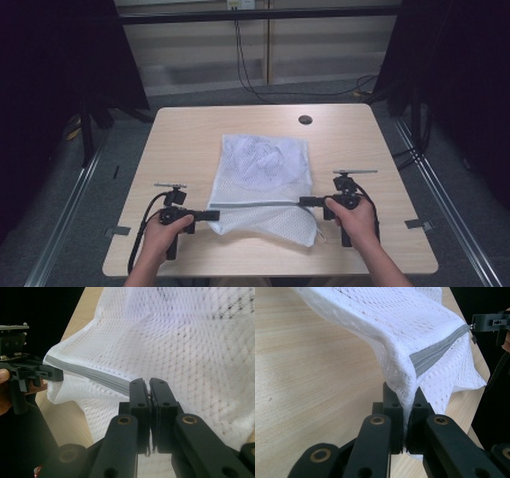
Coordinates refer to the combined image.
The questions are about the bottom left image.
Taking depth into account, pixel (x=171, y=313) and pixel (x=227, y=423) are 12.9 centimetres apart.
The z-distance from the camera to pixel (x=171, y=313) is 18.4 centimetres.
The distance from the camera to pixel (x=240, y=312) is 13.0 centimetres.
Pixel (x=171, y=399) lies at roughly 8.3 centimetres from the camera.
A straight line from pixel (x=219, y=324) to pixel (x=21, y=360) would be 28.5 centimetres long.
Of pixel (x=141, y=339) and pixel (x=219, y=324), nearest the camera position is pixel (x=219, y=324).
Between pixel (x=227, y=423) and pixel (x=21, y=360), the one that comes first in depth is pixel (x=227, y=423).
